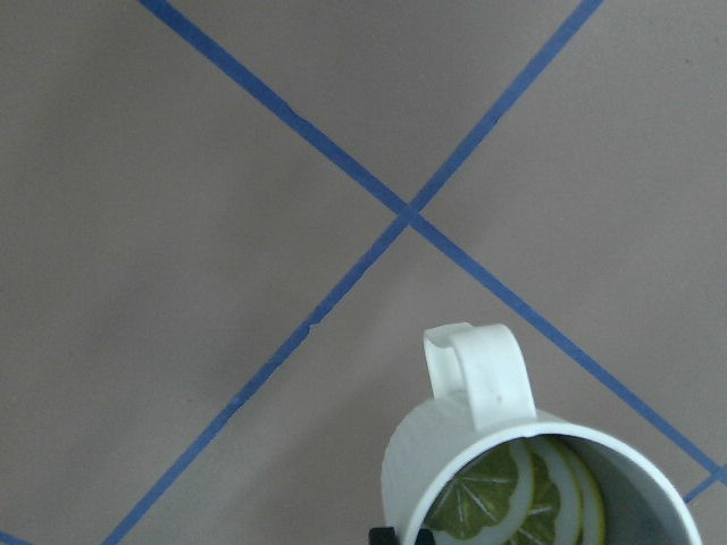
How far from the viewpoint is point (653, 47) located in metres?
0.323

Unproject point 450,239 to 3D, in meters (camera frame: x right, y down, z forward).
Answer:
(0.058, -0.025, 0.355)

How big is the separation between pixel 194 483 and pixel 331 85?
309mm

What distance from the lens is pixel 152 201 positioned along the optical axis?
32.1 cm

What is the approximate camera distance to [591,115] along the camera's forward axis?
13.18 inches

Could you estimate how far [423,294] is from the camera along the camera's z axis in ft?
1.210

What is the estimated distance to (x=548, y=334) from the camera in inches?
15.55

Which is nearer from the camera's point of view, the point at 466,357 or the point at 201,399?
the point at 466,357

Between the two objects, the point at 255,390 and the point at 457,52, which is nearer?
the point at 457,52

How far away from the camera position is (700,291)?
0.397m

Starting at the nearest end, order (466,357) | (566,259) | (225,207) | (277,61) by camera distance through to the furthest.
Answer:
(466,357), (277,61), (225,207), (566,259)

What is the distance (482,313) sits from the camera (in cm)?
38.1

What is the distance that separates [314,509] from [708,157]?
1.288 ft

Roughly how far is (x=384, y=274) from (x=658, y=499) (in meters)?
0.218

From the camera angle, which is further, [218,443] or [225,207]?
[218,443]

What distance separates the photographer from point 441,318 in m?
0.378

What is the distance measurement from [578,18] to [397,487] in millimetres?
286

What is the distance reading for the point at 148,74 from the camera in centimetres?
29.5

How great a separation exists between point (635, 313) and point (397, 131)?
0.231 metres

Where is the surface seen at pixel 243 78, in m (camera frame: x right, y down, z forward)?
(-0.069, -0.112, 0.302)

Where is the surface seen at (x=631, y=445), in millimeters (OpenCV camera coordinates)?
(228, 145, 450)

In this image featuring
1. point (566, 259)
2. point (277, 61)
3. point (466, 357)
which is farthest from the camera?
point (566, 259)

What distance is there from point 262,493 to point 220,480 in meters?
0.035
